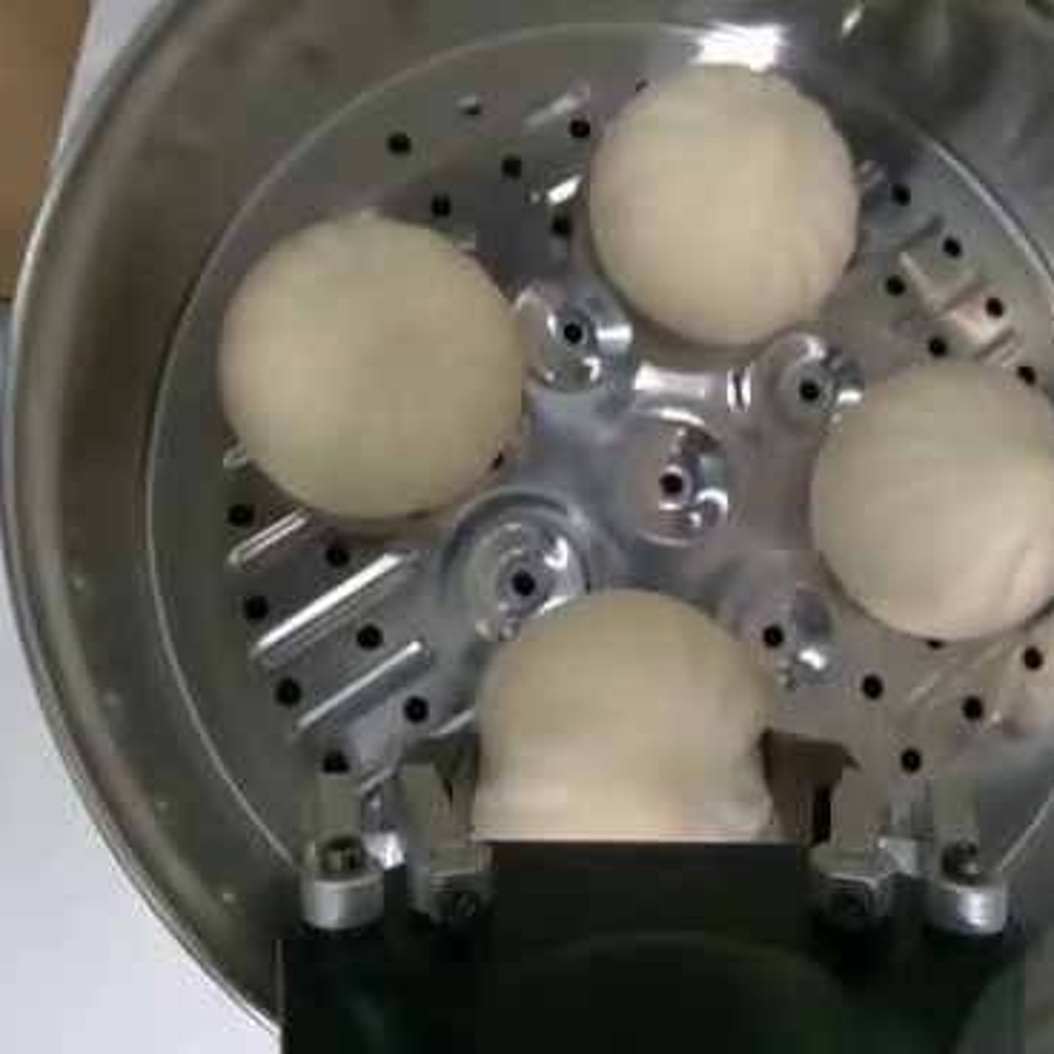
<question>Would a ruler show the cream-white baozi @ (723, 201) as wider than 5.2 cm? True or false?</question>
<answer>true</answer>
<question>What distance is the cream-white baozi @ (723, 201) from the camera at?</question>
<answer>Maybe 231 mm.</answer>
